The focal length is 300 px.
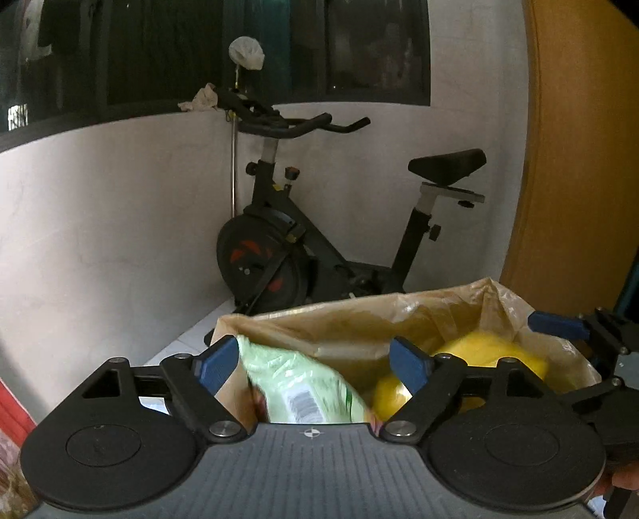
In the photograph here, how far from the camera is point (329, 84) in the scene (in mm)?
1157

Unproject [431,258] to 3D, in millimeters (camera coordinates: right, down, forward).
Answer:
(473, -45, 1157)

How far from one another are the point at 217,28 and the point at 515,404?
178.1 centimetres

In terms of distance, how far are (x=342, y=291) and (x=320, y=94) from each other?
0.886 meters

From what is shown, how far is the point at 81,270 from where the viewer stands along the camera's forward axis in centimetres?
78.5

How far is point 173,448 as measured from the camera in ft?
0.163

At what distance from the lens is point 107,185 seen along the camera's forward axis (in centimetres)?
82.7

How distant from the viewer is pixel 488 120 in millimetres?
851

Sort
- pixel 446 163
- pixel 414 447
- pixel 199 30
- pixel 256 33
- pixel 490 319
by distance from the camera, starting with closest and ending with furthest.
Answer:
1. pixel 414 447
2. pixel 490 319
3. pixel 446 163
4. pixel 199 30
5. pixel 256 33

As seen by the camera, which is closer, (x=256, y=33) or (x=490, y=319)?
(x=490, y=319)

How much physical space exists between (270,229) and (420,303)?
34.30 inches

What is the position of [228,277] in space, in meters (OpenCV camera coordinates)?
(-0.395, 0.038, 1.318)

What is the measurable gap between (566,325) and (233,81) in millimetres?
1591

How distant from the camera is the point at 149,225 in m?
1.026

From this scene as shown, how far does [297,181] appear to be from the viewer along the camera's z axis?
1.293 metres

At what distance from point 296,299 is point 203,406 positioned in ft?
3.688

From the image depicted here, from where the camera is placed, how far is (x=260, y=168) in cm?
104.2

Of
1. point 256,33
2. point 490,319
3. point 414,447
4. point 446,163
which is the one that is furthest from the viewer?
point 256,33

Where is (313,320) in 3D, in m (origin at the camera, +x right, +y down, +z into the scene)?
(-0.002, 0.050, 0.289)

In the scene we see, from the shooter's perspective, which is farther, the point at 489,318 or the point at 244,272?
the point at 244,272

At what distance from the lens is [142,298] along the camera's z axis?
105.4 cm

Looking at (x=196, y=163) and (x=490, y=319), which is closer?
(x=490, y=319)

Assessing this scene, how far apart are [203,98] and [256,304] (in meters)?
0.978
